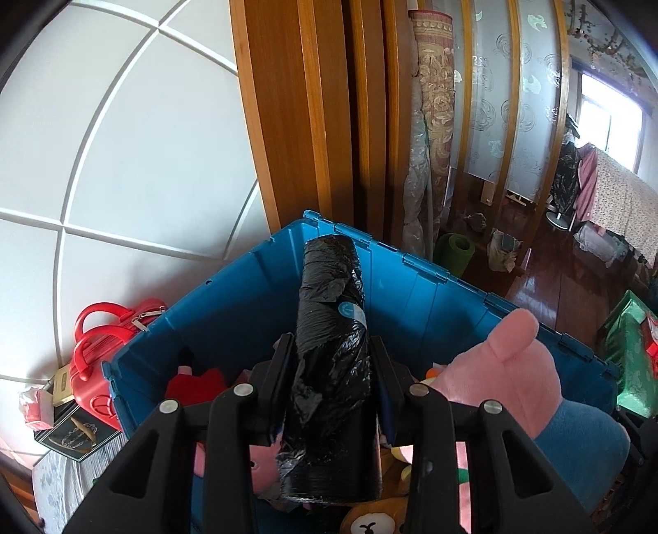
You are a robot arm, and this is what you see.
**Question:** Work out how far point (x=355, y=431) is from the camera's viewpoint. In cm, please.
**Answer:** approximately 8.0 centimetres

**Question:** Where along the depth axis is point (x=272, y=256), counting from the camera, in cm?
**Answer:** approximately 40.0 centimetres

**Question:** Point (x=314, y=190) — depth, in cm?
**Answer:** approximately 58.2 centimetres

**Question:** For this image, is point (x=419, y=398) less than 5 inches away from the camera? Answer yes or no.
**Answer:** yes

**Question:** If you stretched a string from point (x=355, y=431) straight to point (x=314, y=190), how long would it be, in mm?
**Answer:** approximately 570 millimetres

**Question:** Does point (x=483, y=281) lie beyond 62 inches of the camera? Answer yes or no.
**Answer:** no

